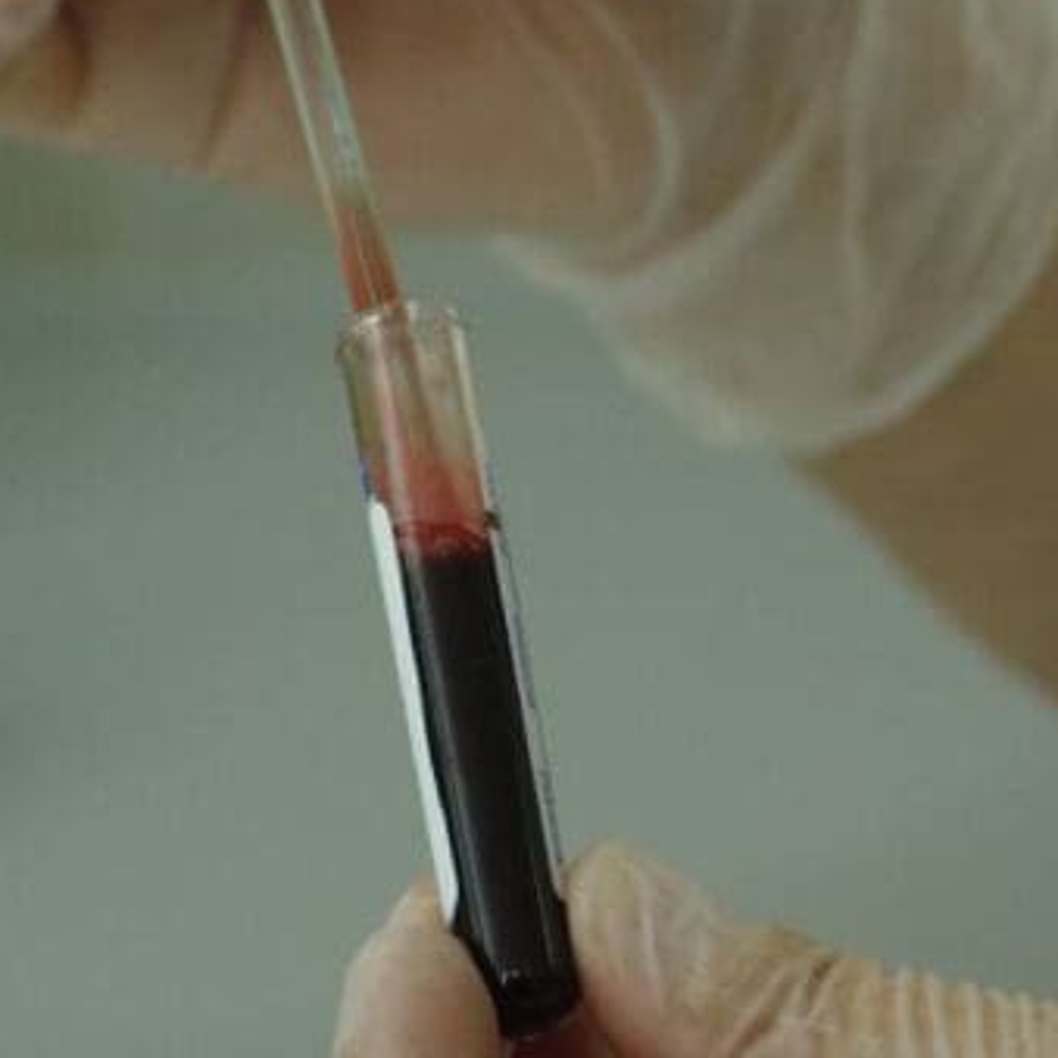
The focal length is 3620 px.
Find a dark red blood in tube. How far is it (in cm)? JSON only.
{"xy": [491, 772], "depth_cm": 36.1}
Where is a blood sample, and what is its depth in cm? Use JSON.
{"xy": [460, 663], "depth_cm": 36.2}
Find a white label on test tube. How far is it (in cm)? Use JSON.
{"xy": [413, 706], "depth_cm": 36.5}
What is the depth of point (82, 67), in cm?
50.8
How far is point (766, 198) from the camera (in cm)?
53.3
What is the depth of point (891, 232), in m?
0.537
